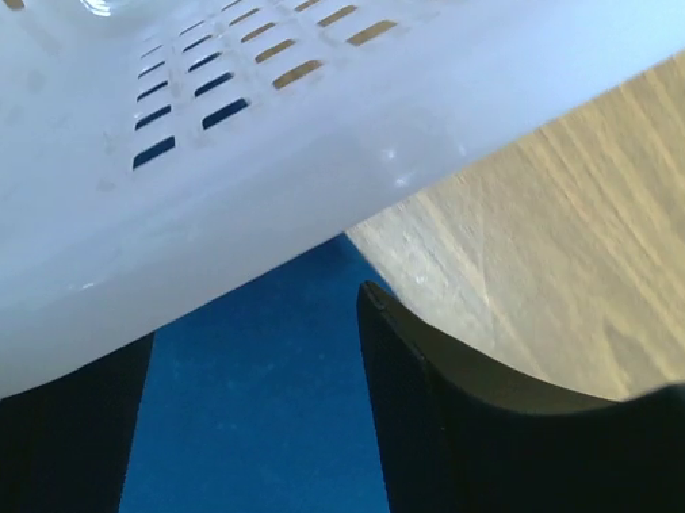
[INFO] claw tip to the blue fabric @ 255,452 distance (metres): 0.077
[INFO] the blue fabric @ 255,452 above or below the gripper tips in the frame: below
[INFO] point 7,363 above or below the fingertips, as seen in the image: below
